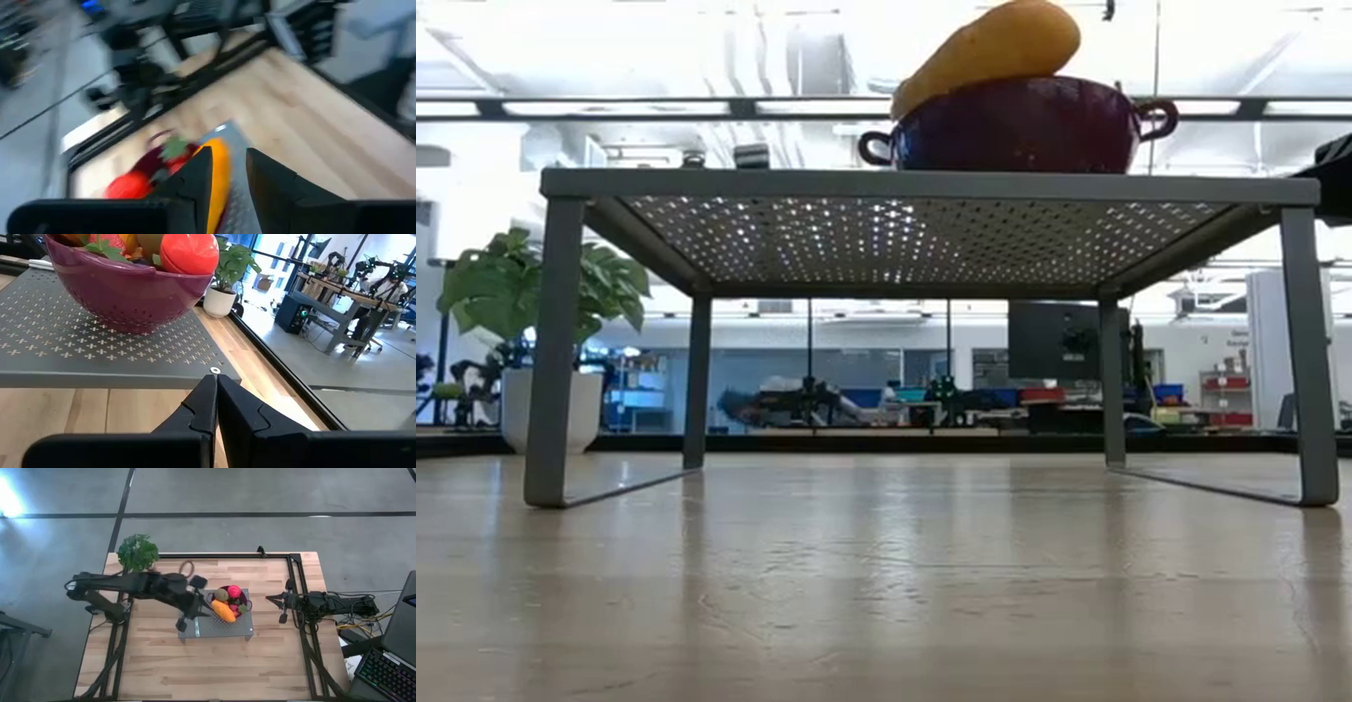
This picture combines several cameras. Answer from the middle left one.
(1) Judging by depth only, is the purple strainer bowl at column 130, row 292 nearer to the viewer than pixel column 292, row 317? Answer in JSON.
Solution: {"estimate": true}
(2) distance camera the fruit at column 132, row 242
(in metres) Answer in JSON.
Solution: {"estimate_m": 0.222}
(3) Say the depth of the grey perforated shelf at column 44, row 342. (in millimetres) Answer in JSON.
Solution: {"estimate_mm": 169}
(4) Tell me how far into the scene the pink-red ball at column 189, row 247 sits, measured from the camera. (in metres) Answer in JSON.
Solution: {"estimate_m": 0.187}
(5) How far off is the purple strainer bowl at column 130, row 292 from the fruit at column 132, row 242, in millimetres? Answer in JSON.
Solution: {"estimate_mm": 97}
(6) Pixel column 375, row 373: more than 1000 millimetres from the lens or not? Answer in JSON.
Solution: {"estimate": true}
